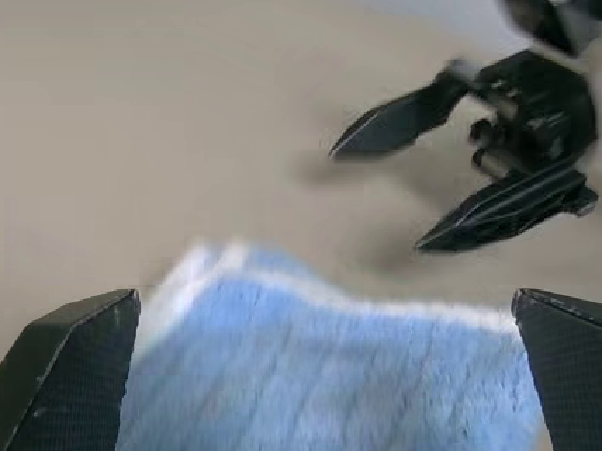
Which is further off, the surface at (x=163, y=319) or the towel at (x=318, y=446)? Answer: The surface at (x=163, y=319).
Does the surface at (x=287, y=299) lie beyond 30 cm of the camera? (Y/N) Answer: N.
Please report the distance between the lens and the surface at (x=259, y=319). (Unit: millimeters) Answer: Estimated at 218 mm.
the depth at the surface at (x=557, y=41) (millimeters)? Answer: Somewhere near 249 mm.
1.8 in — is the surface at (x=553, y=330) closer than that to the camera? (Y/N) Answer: N.
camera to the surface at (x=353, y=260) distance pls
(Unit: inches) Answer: Its depth is about 10.8 in.
